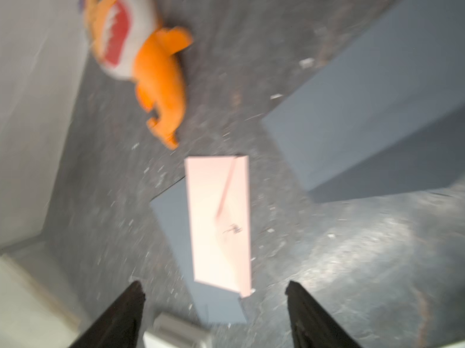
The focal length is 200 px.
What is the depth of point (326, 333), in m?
0.061
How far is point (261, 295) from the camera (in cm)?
33.0
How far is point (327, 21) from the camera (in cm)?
22.5
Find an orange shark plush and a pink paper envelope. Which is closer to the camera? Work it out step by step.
Orange shark plush: pixel (135, 47), depth ≈ 26.7 cm
Pink paper envelope: pixel (217, 174), depth ≈ 32.7 cm
Compare the depths: 26.7 < 32.7
Answer: orange shark plush
